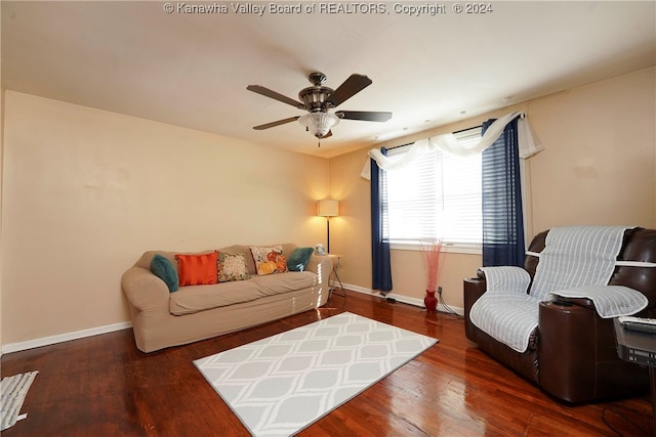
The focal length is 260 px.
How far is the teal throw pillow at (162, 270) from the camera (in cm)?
264.8
